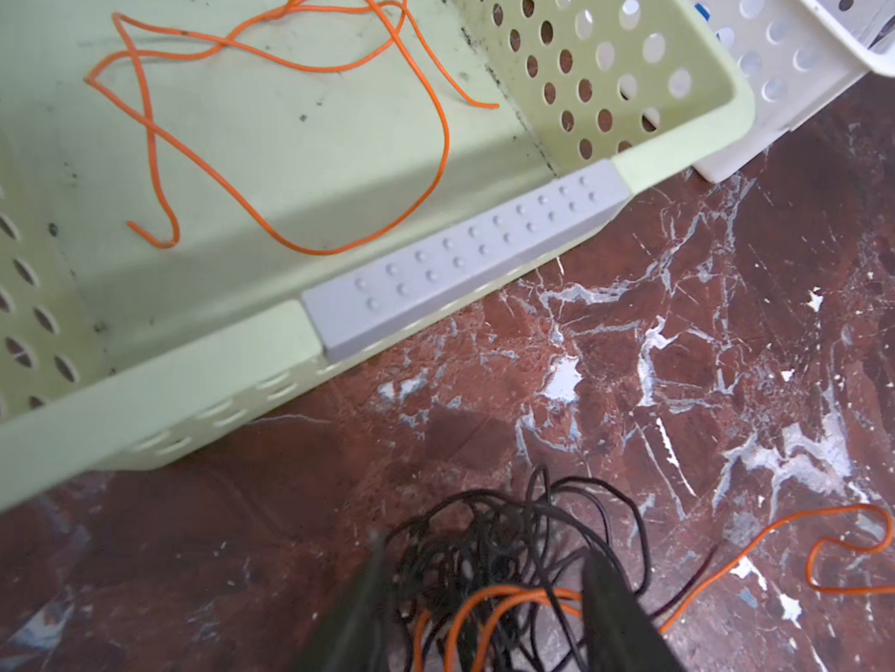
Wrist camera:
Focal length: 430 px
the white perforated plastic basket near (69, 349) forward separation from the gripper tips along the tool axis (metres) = 0.047
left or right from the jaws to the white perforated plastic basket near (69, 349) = left
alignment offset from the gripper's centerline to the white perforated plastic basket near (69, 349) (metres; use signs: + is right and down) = [-0.117, -0.027]
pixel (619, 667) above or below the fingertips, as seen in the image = below
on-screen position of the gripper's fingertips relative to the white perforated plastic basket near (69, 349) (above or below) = below
